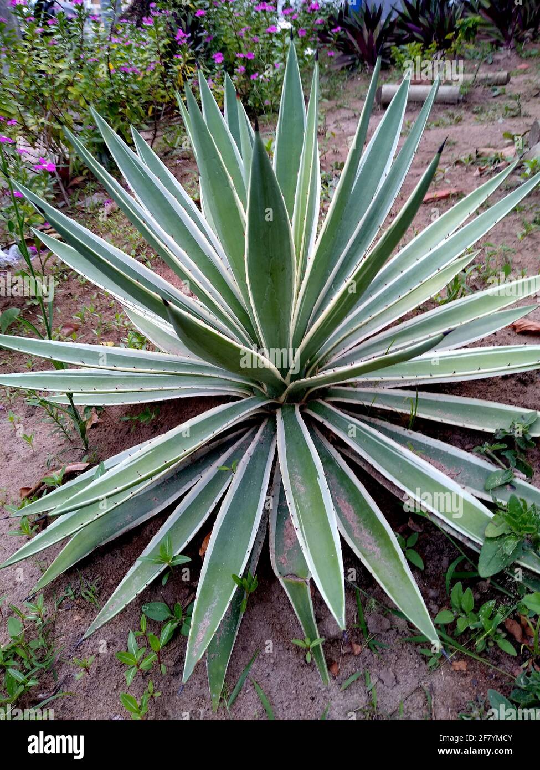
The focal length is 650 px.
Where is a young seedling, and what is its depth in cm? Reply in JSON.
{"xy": [509, 536], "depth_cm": 82.2}
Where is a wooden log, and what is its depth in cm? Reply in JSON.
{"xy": [418, 94], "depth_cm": 219.3}
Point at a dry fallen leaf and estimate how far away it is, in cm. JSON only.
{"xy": [55, 470], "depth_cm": 114.3}
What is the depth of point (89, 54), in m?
2.066
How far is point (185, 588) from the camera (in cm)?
95.3
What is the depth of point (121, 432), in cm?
118.6
